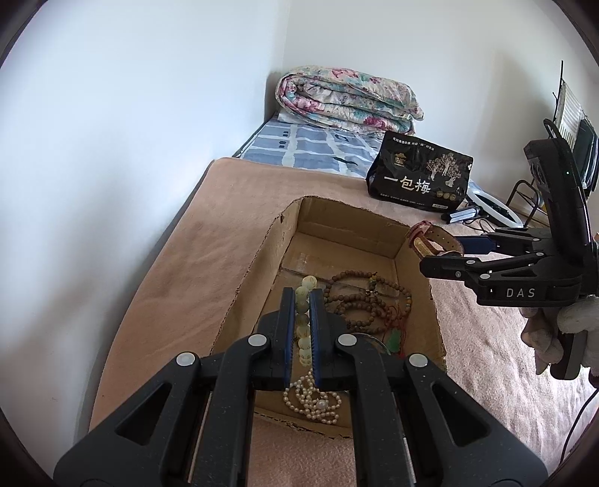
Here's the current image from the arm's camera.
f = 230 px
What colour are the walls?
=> White
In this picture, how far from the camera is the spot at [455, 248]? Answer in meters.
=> 0.192 meters
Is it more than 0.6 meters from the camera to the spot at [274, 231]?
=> Nope
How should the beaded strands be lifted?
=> Gently, without snagging or pulling the string
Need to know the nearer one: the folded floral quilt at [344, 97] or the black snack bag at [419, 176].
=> The black snack bag
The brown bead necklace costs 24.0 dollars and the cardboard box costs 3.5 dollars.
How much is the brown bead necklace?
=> The brown bead necklace costs 24.0 dollars.
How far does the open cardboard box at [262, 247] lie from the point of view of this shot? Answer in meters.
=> 0.221 meters
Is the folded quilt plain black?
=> No, the folded quilt has a colourful floral pattern.
